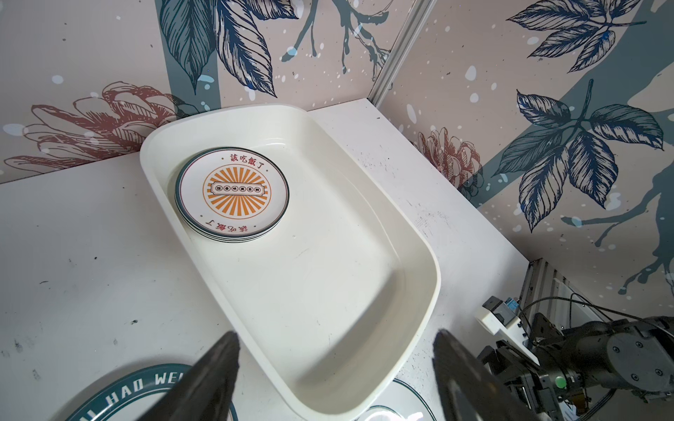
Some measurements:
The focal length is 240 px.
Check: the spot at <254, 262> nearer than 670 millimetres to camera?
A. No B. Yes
B

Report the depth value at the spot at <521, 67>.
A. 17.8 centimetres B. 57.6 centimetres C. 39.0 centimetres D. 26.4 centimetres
B

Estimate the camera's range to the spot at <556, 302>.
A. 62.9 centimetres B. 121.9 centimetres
A

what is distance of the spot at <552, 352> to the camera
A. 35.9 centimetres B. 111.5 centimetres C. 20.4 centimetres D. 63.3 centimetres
A

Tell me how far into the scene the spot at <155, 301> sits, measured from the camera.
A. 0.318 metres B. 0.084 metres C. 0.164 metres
A

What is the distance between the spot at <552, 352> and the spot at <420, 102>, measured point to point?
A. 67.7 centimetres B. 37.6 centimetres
A

